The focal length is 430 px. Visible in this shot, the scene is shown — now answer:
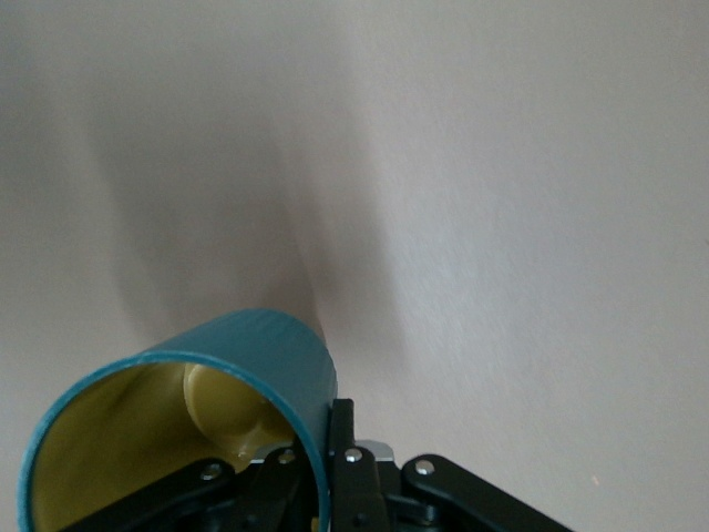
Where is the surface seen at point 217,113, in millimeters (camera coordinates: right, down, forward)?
(-70, -77, 214)

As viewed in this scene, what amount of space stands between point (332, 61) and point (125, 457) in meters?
0.193

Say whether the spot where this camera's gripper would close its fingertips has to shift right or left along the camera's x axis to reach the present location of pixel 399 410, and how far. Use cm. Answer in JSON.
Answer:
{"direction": "right", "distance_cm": 3.4}

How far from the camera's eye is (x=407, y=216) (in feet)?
0.721

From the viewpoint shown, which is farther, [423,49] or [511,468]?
[511,468]

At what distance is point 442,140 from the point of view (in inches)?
8.46

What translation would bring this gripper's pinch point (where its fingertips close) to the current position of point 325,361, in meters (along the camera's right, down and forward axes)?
(-0.004, -0.016, 0.037)

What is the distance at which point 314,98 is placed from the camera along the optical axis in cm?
21.3

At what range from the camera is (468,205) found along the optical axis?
219 millimetres

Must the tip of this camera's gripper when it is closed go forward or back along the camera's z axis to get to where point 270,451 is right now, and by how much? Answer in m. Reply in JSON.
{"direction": "back", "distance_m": 0.041}

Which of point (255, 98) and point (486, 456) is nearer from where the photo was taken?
point (255, 98)

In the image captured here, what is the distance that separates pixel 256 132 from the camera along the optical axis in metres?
0.215

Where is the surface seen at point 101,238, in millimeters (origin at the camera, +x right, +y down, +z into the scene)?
(-133, -15, 222)

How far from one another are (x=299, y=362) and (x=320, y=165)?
0.349ft

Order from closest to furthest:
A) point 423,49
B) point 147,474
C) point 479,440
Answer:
point 147,474, point 423,49, point 479,440

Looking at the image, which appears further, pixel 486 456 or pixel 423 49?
pixel 486 456

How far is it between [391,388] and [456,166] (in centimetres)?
12.1

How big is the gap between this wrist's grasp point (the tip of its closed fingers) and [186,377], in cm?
7.4

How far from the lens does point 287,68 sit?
21.2 centimetres

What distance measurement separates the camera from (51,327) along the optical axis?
227 mm

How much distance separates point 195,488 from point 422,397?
14.8cm

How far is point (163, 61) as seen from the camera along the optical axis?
0.211 meters

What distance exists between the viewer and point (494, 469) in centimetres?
23.5

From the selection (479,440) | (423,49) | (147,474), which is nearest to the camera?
(147,474)

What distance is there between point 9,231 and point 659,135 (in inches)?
13.29

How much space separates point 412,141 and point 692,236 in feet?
0.504

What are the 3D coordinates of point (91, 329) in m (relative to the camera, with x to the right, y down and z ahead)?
(-0.142, 0.033, 0.227)
